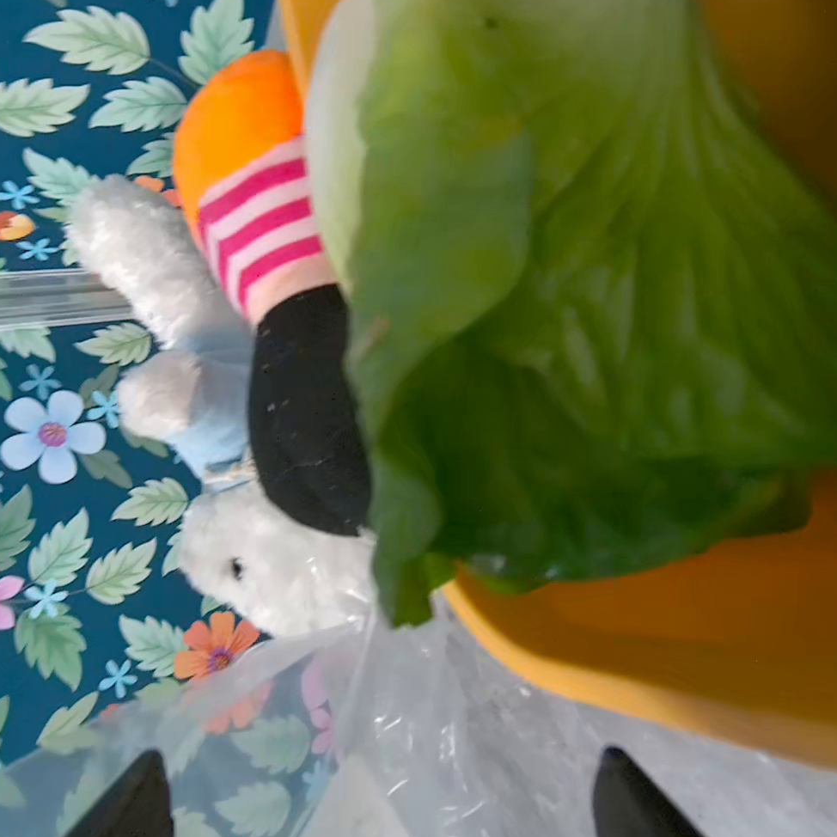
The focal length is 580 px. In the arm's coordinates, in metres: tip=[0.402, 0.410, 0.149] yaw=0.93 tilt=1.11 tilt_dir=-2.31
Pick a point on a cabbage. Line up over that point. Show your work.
Cabbage: pixel (633, 339)
Spot straight below the gripper: (621, 665)
Gap right in the image ≈ 0.005 m
Gap up in the image ≈ 0.065 m
Image right, in the arm's axes = (cos(yaw), sin(yaw)) = (cos(0.93), sin(0.93)) = (0.598, 0.802)
Image up, in the arm's axes = (-sin(yaw), cos(yaw)) = (-0.802, 0.598)
Move = gap right × image right + gap up × image up = 0.005 × (0.598, 0.802) + 0.065 × (-0.802, 0.598) = (-0.049, 0.043) m
Goal = tip + move = (0.402, 0.410) + (-0.049, 0.043) = (0.353, 0.453) m
Distance to move = √((-0.049)² + 0.043²) = 0.065 m
Lined up before moving (within 0.02 m)? 0.065 ≥ 0.02, so no
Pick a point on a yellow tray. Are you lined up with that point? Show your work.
Yellow tray: pixel (760, 658)
Spot straight below the gripper: (621, 665)
Gap right in the image ≈ 0.017 m
Gap up in the image ≈ 0.010 m
Image right, in the arm's axes = (cos(yaw), sin(yaw)) = (cos(0.93), sin(0.93)) = (0.598, 0.802)
Image up, in the arm's axes = (-sin(yaw), cos(yaw)) = (-0.802, 0.598)
Move = gap right × image right + gap up × image up = 0.017 × (0.598, 0.802) + 0.010 × (-0.802, 0.598) = (0.002, 0.020) m
Goal = tip + move = (0.402, 0.410) + (0.002, 0.020) = (0.404, 0.430) m
Distance to move = √(0.002² + 0.020²) = 0.02010 m
Lined up (within 0.02 m)? 0.02010 ≥ 0.02, so no
